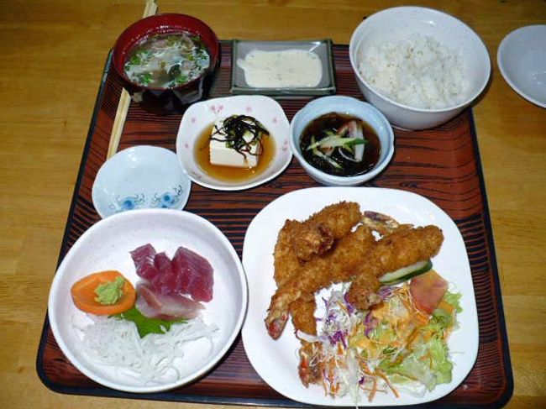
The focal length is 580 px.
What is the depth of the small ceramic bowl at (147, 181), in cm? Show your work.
Endpoints: (92, 183), (191, 182)
Actual size ≈ 10.1 cm
Apparent size = √((191 - 92)² + (183 - 182)²) = 99 px
Distance from the camera = focal length · actual size / apparent size = 580 · 10.1 / 99 = 59.2 cm
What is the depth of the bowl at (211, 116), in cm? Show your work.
Endpoints: (175, 143), (290, 143)
Actual size ≈ 12.1 cm
Apparent size = 290 - 175 = 115 px
Distance from the camera = focal length · actual size / apparent size = 580 · 12.1 / 115 = 61.0 cm
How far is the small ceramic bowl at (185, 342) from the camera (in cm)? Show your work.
Endpoints: (47, 301), (247, 301)
Actual size ≈ 18.3 cm
Apparent size = 247 - 47 = 200 px
Distance from the camera = focal length · actual size / apparent size = 580 · 18.3 / 200 = 53.1 cm
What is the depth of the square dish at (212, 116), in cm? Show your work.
Endpoints: (175, 144), (290, 145)
Actual size ≈ 12.2 cm
Apparent size = √((290 - 175)² + (145 - 144)²) = 115 px
Distance from the camera = focal length · actual size / apparent size = 580 · 12.2 / 115 = 61.5 cm
